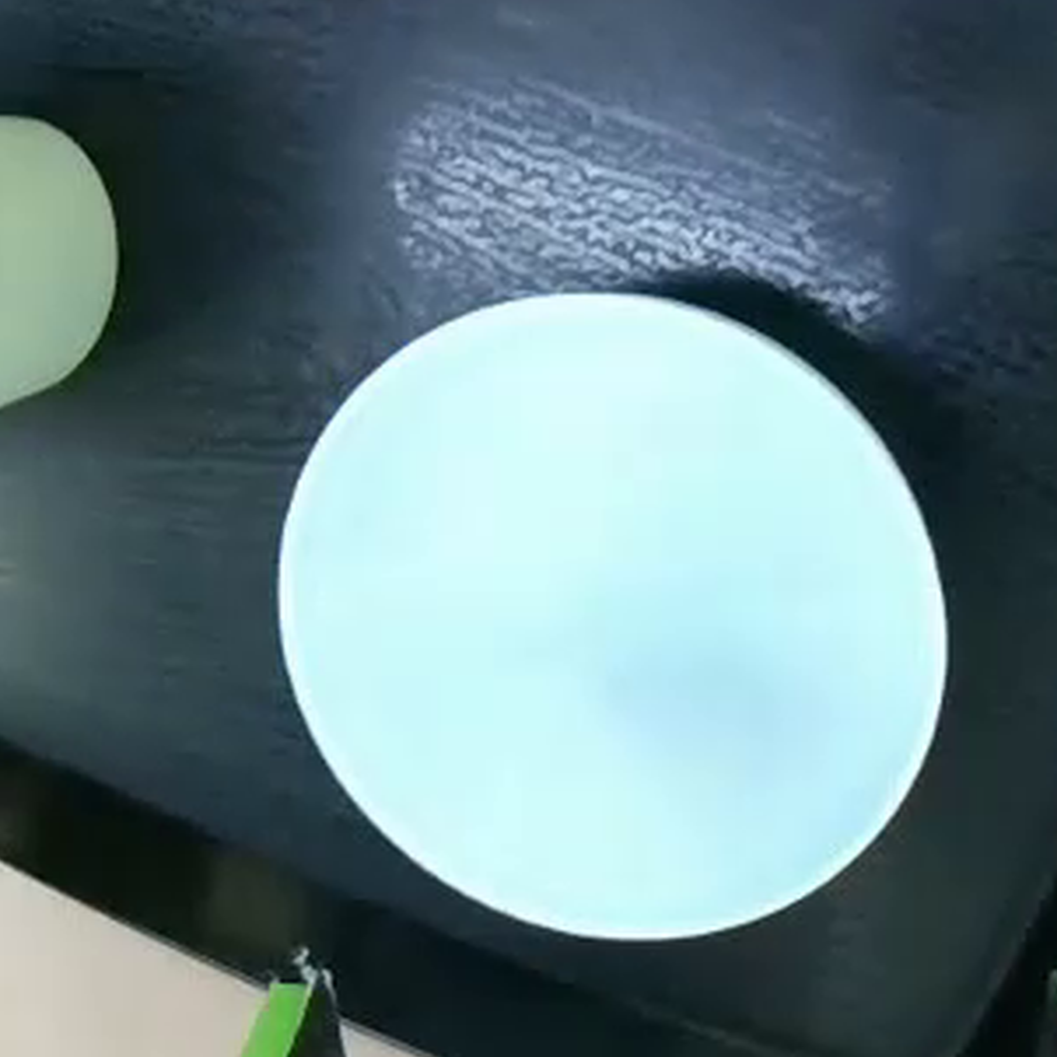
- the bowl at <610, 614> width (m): 0.113
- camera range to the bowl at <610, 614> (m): 0.205
